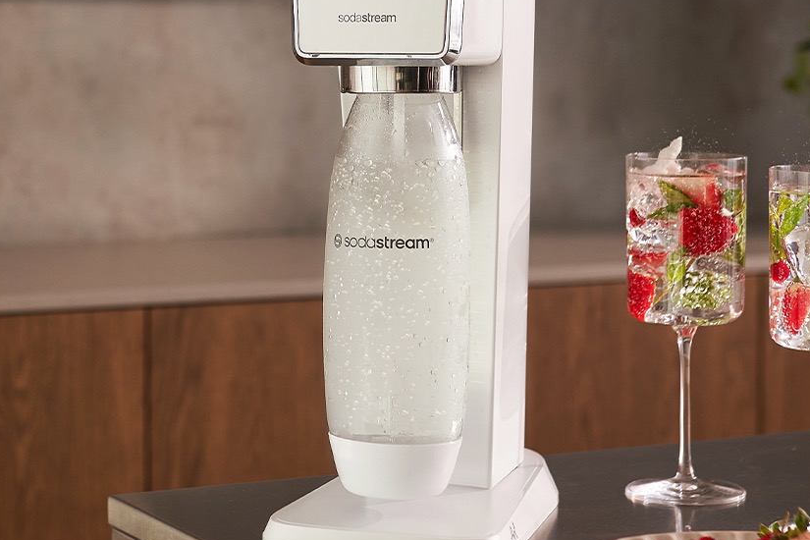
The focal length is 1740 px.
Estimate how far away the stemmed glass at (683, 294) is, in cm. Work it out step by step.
Edge pixels: (680, 137), (680, 506)
True span ≈ 24.8 cm
Apparent span = 506 − 137 = 369 px
Depth = focal length × true span ÷ apparent span = 1740 × 24.8 ÷ 369 = 116.9 cm
